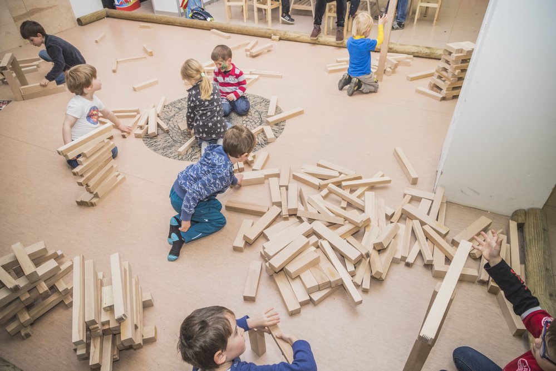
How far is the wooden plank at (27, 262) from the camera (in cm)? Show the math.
Edges: (15, 243), (35, 282)
Real span ≈ 34.7 cm
Span in the image = √((35 − 15)² + (282 − 243)²) = 44 px
Focal length ≈ 360 px
Distance = focal length × real span / span in the image = 360 × 34.7 / 44 = 283.9 cm
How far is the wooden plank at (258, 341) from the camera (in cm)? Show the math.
Edges: (255, 330), (259, 357)
Real span ≈ 19.6 cm
Span in the image = √((259 − 255)² + (357 − 330)²) = 27 px
Distance = focal length × real span / span in the image = 360 × 19.6 / 27 = 261.3 cm
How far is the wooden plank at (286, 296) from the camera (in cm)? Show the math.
Edges: (278, 272), (296, 314)
Real span ≈ 38.2 cm
Span in the image = √((296 − 278)² + (314 − 272)²) = 46 px
Distance = focal length × real span / span in the image = 360 × 38.2 / 46 = 299.0 cm
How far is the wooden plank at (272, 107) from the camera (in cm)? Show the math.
Edges: (274, 95), (270, 116)
Real span ≈ 32.5 cm
Span in the image = √((274 − 270)² + (116 − 95)²) = 21 px
Distance = focal length × real span / span in the image = 360 × 32.5 / 21 = 557.1 cm
